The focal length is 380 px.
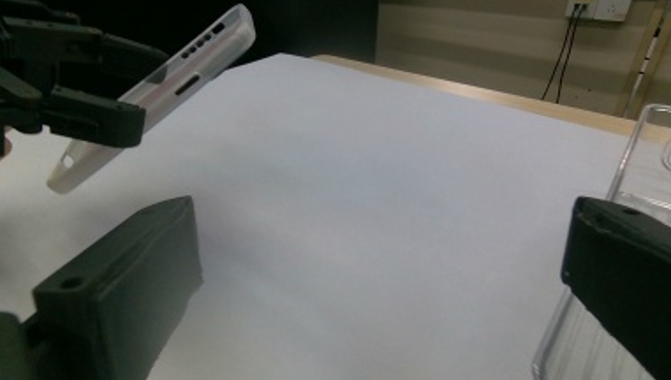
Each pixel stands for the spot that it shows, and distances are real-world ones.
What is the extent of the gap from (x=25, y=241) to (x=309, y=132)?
0.259m

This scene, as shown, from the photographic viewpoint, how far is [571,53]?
4.263ft

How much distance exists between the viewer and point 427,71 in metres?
1.676

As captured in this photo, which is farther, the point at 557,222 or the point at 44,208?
the point at 44,208

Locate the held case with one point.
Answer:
[152,88]

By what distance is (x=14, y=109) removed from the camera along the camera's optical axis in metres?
0.171

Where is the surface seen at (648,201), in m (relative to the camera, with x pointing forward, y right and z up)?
(0.279, 0.235, -0.009)

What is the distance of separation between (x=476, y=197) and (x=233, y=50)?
0.689 feet

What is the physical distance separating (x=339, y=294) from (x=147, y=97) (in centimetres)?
15.6

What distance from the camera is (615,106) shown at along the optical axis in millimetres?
1299

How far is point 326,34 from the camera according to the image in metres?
1.252

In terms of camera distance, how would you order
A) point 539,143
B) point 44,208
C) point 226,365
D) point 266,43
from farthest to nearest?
1. point 266,43
2. point 539,143
3. point 44,208
4. point 226,365

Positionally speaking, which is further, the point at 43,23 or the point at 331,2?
the point at 331,2

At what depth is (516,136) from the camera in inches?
14.99

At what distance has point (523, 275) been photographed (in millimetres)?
233

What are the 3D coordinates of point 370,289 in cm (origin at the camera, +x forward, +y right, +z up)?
(23.3, 2.2, -6.0)

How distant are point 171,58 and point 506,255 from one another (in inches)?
10.06

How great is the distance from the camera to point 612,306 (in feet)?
0.258
